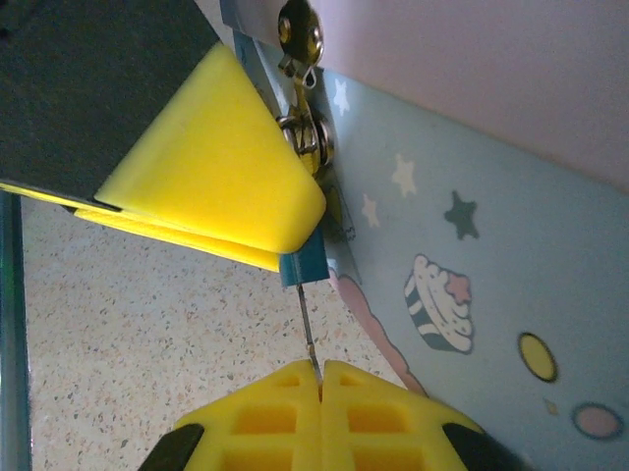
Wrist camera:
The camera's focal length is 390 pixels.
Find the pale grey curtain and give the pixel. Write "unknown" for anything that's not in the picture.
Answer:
unknown
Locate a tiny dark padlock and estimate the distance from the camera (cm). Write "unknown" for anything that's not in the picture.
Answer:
(303,267), 9 cm
